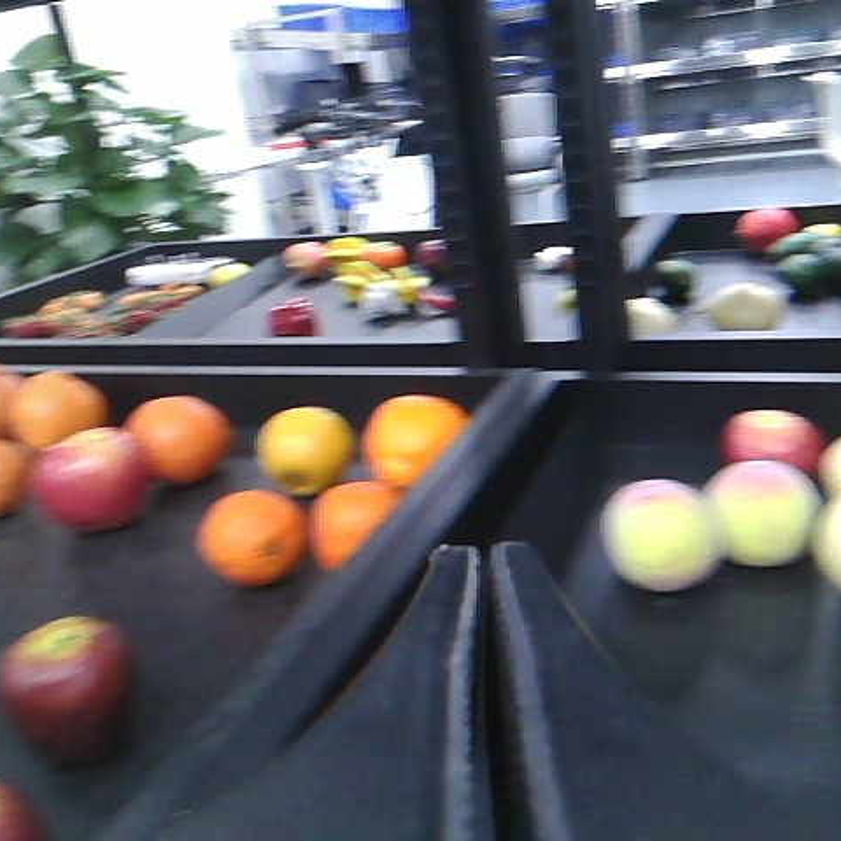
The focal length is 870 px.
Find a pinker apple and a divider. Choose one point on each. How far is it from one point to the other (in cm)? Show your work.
Pinker apple: pixel (88, 479), depth ≈ 77.4 cm
Divider: pixel (368, 580), depth ≈ 54.9 cm
Offset across the image ≈ 27.8 cm
Depth offset = 77.4 − 54.9 = 22.5 cm
Total distance = √(offset across the image² + depth offset²) = √(27.8² + 22.5²) = 35.8 cm
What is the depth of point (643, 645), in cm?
56.8
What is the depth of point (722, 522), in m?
0.623
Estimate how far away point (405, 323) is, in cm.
137.4
